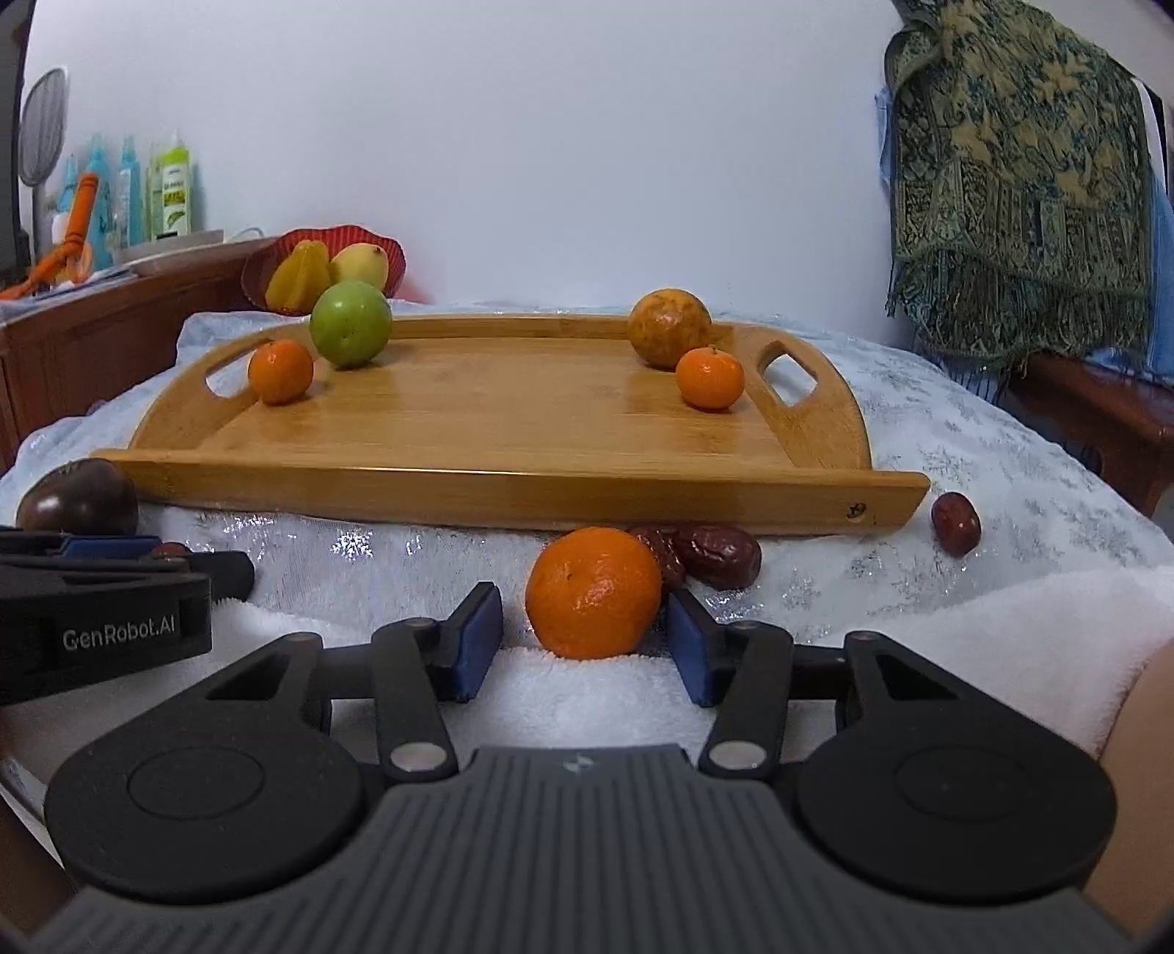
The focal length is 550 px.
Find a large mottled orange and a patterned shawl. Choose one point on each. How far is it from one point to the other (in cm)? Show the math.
Large mottled orange: at (670, 323), depth ≈ 32.0 cm
Patterned shawl: at (972, 197), depth ≈ 51.2 cm
Offset across the image ≈ 52.8 cm
Depth offset = 51.2 − 32.0 = 19.2 cm
Straight-line distance = √(offset across the image² + depth offset²) = √(52.8² + 19.2²) = 56.2 cm
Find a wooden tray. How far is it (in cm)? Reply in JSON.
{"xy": [523, 422], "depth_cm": 26.6}
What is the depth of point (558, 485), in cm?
18.5
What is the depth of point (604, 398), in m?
0.29
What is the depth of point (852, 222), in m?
0.68
